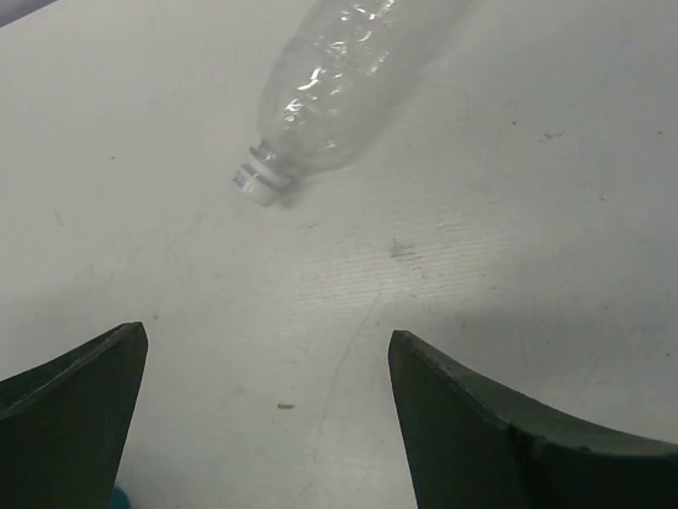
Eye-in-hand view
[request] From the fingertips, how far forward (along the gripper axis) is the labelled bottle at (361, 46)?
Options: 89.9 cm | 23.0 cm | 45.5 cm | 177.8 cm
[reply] 23.0 cm
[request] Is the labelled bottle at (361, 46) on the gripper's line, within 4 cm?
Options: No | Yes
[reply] No
